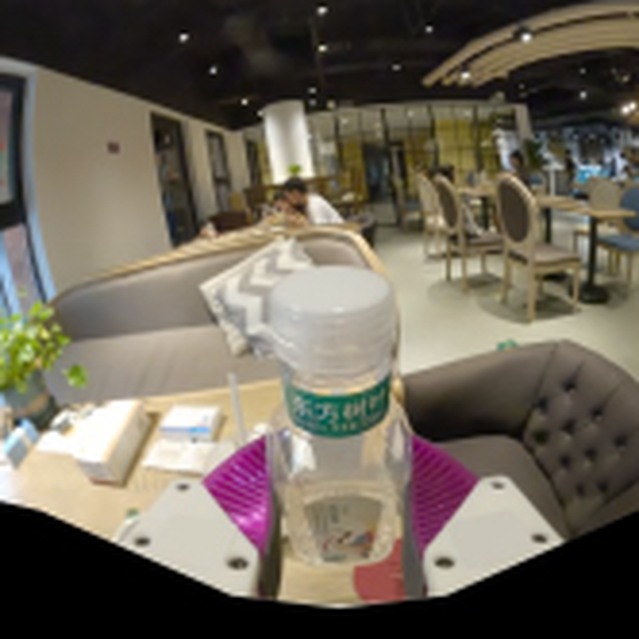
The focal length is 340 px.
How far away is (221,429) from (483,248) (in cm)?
248.6

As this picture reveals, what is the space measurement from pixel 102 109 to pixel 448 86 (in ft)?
18.396

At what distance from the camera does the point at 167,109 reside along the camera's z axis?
10.640 ft

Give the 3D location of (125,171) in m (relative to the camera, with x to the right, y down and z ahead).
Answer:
(-1.789, -1.306, 2.452)

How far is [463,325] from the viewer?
2.107 meters

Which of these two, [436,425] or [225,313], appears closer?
[436,425]

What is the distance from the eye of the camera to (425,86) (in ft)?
15.627

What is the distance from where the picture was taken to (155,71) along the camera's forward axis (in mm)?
2653

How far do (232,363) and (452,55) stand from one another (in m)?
5.302

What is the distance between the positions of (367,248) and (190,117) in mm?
4236

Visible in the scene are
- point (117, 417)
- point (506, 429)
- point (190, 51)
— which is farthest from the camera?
point (190, 51)

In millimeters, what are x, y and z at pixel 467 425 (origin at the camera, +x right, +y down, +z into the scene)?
(331, 244, 683)

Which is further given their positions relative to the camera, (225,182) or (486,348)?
(225,182)

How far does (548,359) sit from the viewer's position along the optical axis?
1.970ft

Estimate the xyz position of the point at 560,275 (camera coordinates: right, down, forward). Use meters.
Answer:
(2.188, -0.381, 2.481)

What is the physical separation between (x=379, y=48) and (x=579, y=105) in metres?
4.210

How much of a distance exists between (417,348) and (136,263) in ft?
5.443

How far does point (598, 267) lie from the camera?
251.5cm

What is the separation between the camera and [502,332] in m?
1.917

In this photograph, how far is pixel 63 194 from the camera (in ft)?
5.300

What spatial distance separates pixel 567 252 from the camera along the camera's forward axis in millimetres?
1831

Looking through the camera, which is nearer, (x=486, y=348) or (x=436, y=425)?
(x=436, y=425)

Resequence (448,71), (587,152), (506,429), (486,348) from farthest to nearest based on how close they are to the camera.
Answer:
1. (587,152)
2. (448,71)
3. (486,348)
4. (506,429)
